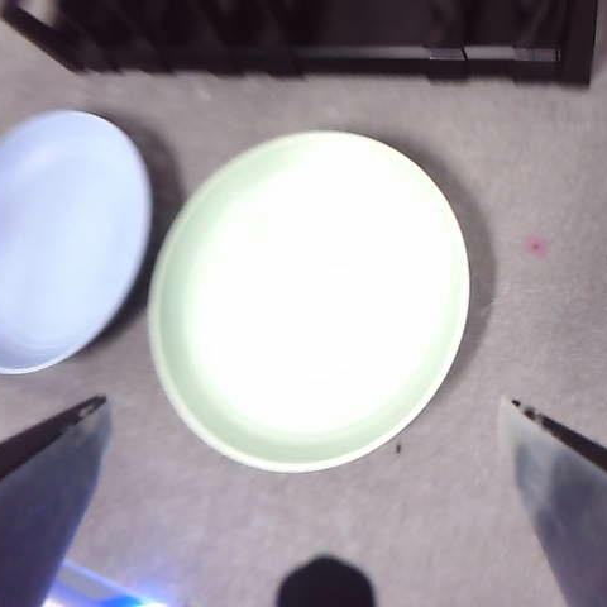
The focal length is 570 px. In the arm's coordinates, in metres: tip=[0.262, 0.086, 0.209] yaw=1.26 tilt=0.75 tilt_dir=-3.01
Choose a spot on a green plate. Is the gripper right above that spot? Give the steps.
Green plate: at (310, 304)
Spot straight below the gripper: (447, 447)
Offset right in the image ≈ -0.078 m
Offset up in the image ≈ 0.086 m
Image right, in the arm's axes = (cos(yaw), sin(yaw)) = (cos(1.26), sin(1.26)) = (0.306, 0.952)
Image up, in the arm's axes = (-sin(yaw), cos(yaw)) = (-0.952, 0.306)
Move = offset right × image right + offset up × image up = -0.078 × (0.306, 0.952) + 0.086 × (-0.952, 0.306) = (-0.106, -0.048) m
Target = tip + move = (0.262, 0.086) + (-0.106, -0.048) = (0.156, 0.038) m
Length of the move = √((-0.106)² + (-0.048)²) = 0.116 m
Lined up (within 0.02 m)? 0.116 ≥ 0.02, so no
